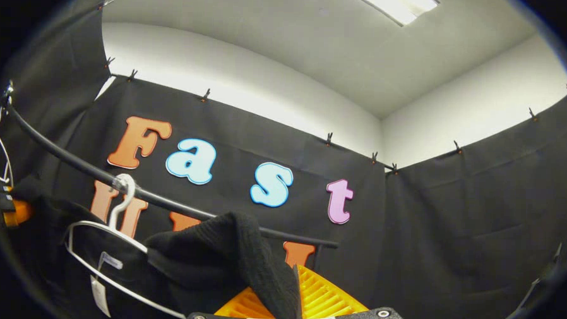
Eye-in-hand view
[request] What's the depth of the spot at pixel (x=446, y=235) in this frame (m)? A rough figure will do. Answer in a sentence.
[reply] From the lens, the spot at pixel (x=446, y=235) is about 0.8 m away.
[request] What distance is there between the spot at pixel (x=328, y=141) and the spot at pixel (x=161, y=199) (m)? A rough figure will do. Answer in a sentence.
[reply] distance from the spot at pixel (x=328, y=141) to the spot at pixel (x=161, y=199) is roughly 1.2 m
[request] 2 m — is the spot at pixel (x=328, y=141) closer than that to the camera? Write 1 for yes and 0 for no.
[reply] 1
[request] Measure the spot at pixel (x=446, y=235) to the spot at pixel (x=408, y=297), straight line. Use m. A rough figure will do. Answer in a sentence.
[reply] The spot at pixel (x=408, y=297) lies at a distance from the spot at pixel (x=446, y=235) of about 0.5 m.
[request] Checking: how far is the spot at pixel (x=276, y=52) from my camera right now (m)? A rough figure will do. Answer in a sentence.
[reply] The spot at pixel (x=276, y=52) has a depth from the camera of 2.2 m.
